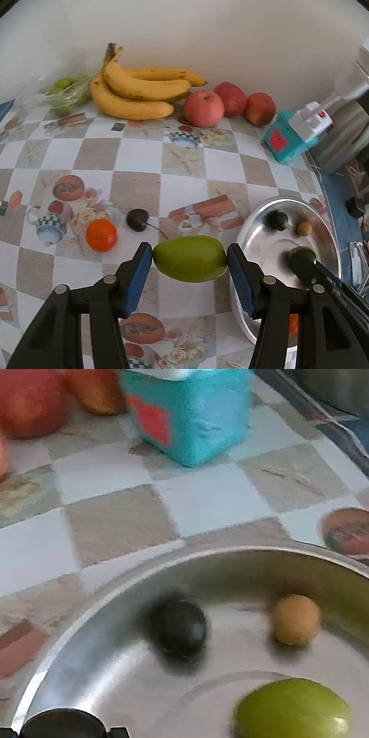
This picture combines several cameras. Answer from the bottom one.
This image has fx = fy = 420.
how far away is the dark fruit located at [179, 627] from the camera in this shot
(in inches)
7.9
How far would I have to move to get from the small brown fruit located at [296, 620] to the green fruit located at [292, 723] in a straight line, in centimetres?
5.7
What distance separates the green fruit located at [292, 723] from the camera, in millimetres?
160
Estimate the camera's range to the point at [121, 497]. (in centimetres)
29.0
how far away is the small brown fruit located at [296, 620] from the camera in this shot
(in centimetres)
20.4
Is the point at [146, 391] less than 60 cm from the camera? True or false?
true
